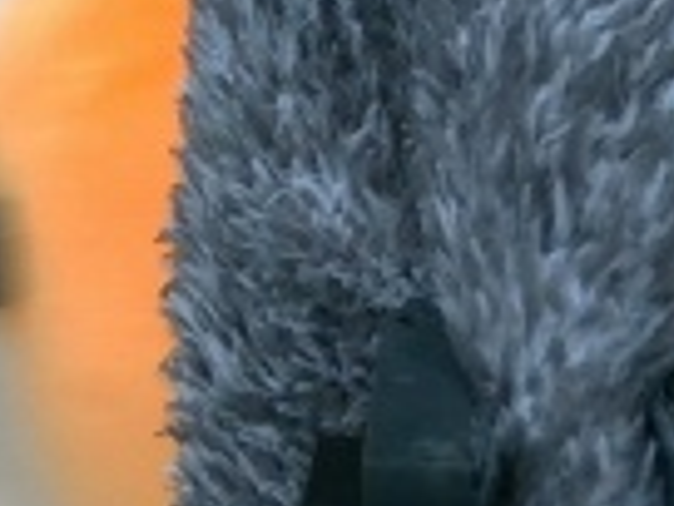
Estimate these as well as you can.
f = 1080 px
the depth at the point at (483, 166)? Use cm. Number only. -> 8.6
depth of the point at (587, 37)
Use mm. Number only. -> 81
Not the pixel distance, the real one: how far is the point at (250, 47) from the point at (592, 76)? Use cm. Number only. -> 2.9
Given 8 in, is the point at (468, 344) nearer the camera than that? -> yes
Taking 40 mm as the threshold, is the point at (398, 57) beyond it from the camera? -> yes
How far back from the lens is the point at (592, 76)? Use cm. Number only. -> 8.2
